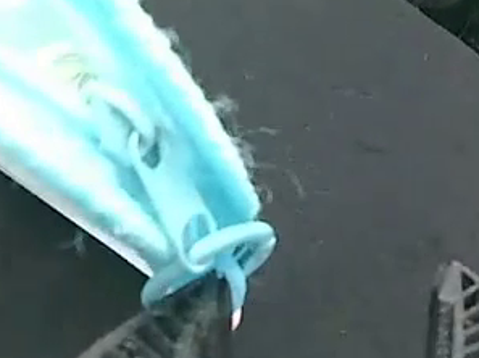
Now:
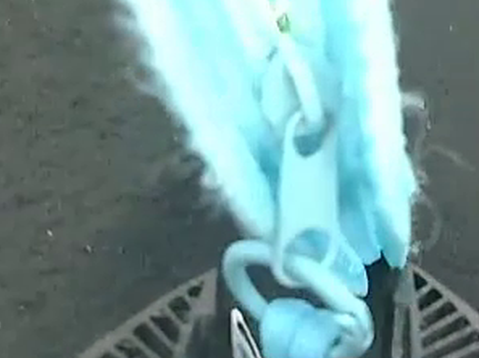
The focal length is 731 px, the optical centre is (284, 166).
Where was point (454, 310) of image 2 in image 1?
on the gripper
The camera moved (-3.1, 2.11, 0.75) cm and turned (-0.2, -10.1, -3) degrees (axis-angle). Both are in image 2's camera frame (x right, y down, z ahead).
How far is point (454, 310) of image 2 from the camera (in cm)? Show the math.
Match in image 1: it moves with the camera, so can't triangulate
Depth by eye ≈ 11.5 cm
